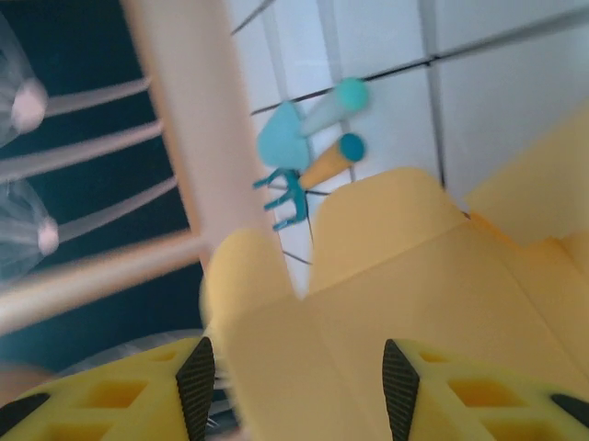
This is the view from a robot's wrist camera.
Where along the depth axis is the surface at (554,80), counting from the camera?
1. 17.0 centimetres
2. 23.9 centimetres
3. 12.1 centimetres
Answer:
1. 17.0 centimetres
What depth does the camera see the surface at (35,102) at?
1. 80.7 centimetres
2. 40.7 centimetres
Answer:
2. 40.7 centimetres
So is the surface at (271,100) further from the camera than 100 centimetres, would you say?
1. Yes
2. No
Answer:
2. No
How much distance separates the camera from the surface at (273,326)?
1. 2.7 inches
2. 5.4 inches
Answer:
2. 5.4 inches
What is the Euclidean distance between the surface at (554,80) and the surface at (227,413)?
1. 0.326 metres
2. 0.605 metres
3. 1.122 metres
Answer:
2. 0.605 metres
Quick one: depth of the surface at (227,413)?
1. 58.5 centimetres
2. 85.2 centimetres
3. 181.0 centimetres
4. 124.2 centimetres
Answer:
1. 58.5 centimetres
